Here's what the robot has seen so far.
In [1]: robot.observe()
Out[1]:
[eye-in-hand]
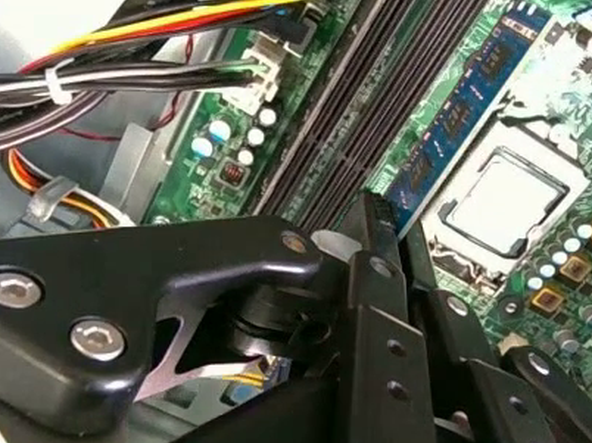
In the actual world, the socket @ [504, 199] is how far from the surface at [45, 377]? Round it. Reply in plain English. My estimate is 19 cm.
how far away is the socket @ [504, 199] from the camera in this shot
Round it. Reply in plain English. Close to 22 cm.
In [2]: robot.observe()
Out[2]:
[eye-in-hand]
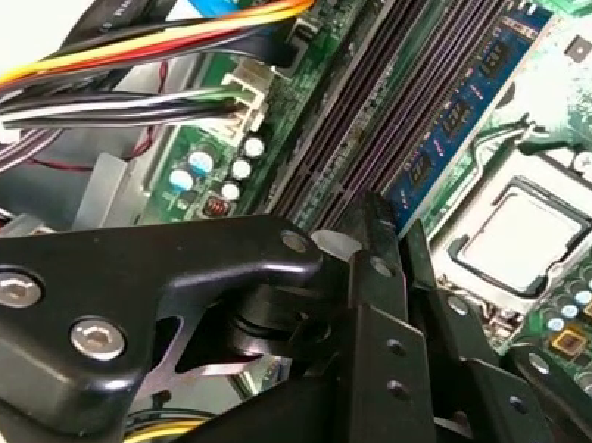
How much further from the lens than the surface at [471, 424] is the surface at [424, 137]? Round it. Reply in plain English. The surface at [424, 137] sits 8 cm further back.
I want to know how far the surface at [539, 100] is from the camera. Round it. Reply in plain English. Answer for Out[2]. Close to 18 cm.
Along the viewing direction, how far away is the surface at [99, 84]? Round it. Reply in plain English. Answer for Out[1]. The depth is 17 cm.
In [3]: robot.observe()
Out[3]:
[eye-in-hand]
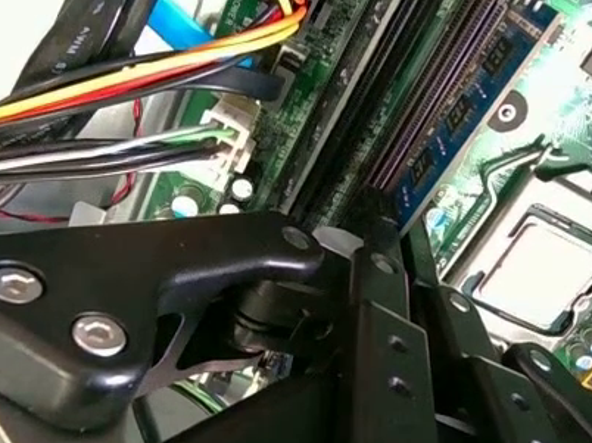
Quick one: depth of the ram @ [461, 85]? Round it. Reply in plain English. 15 cm or so.
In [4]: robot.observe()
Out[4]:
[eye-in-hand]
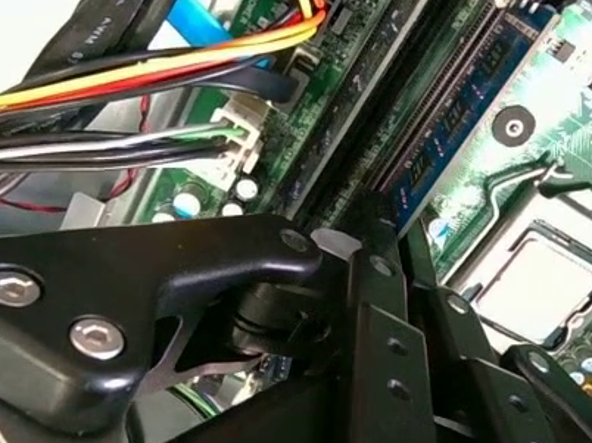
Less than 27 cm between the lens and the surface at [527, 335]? Yep
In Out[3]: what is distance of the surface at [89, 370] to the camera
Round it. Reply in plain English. That's 7 cm.
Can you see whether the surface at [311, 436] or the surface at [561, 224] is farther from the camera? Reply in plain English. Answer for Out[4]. The surface at [561, 224], it's more distant.
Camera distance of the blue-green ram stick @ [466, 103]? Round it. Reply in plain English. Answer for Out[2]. The blue-green ram stick @ [466, 103] sits about 16 cm away.
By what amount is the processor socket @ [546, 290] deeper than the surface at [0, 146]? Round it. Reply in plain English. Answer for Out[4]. By about 6 cm.
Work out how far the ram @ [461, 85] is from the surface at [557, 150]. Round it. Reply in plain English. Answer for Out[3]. I'd say 4 cm.
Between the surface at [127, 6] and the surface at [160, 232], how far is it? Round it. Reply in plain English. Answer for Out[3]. approx 4 cm
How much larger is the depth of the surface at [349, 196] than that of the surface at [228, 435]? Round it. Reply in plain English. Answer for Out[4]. Roughly 10 cm farther from the camera.
